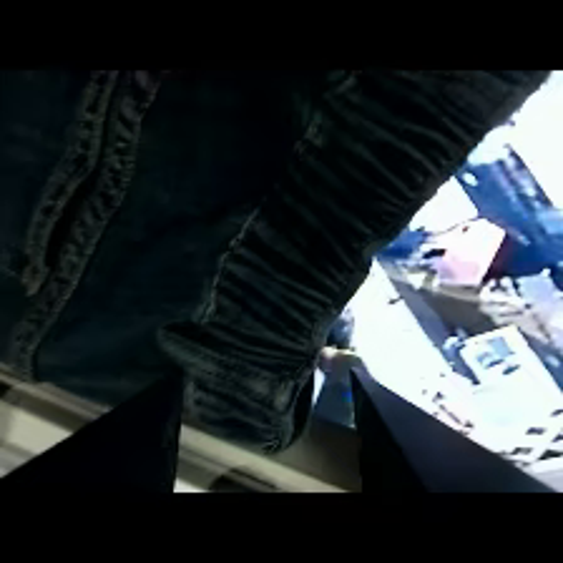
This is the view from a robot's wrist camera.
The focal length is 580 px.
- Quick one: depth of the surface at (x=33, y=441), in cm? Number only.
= 32.5
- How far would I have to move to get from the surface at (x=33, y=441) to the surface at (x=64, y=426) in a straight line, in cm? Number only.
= 2.9
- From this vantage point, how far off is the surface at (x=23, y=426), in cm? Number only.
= 32.3
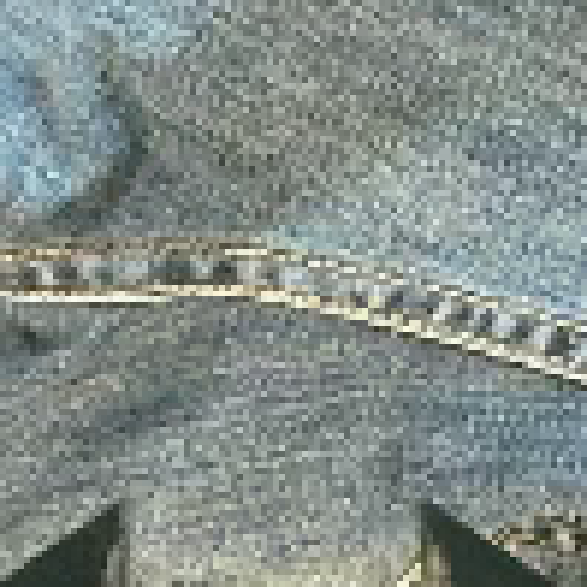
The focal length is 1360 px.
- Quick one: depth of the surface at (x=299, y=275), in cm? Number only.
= 24.7
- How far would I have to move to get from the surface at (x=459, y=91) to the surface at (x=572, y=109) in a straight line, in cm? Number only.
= 1.9
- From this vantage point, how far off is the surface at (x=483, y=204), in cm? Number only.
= 23.9
